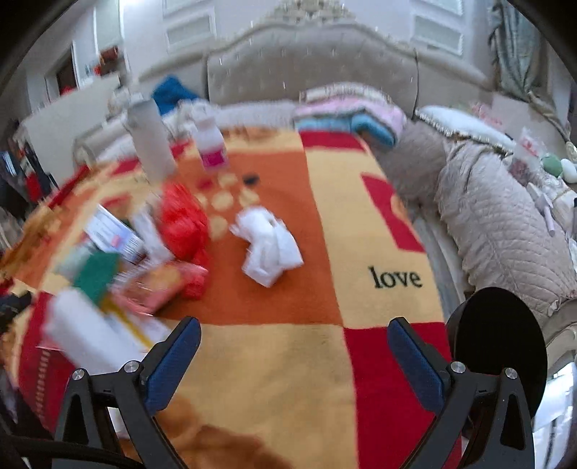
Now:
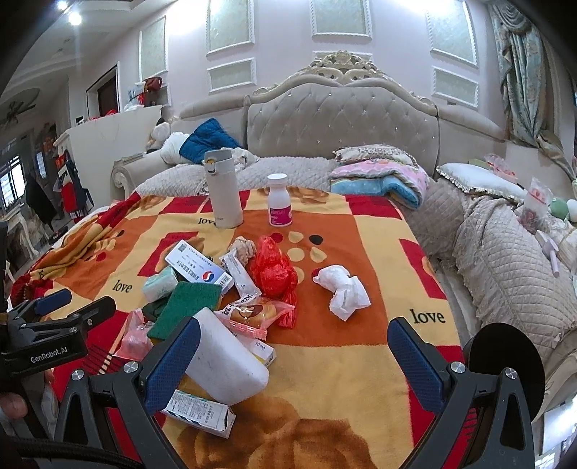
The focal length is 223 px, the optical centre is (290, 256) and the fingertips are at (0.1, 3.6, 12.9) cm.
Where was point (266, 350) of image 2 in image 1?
[158, 331]
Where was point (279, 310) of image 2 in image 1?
[185, 275]
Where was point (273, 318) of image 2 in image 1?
[174, 287]
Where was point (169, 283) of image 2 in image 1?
[80, 257]
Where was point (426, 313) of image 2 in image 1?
[393, 273]
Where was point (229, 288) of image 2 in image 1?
[138, 253]
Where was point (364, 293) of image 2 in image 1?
[293, 246]
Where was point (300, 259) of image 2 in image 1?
[226, 207]
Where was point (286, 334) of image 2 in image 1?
[192, 307]
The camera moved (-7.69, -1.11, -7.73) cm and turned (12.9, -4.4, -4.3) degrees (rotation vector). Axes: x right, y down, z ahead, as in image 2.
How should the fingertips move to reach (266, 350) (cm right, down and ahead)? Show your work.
Match in image 1: (158, 331)
Lens distortion: too large to triangulate
Estimated depth ≈ 22.2 cm
Right of the camera ≈ -2.5 cm
Down from the camera ≈ 10.0 cm
Offset = (right, down, depth) - fingertips = (-2.5, 10.0, 22.2) - (0.1, 3.6, 12.9) = (-2.6, 6.4, 9.3) cm
Between the fingers? no
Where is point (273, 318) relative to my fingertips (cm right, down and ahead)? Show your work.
Match in image 1: (174, 287)
Lens distortion: too large to triangulate
Estimated depth ≈ 25.1 cm
Right of the camera ≈ -1.9 cm
Down from the camera ≈ 7.2 cm
Offset = (right, down, depth) - fingertips = (-1.9, 7.2, 25.1) - (0.1, 3.6, 12.9) = (-2.0, 3.6, 12.2) cm
Between the fingers? no
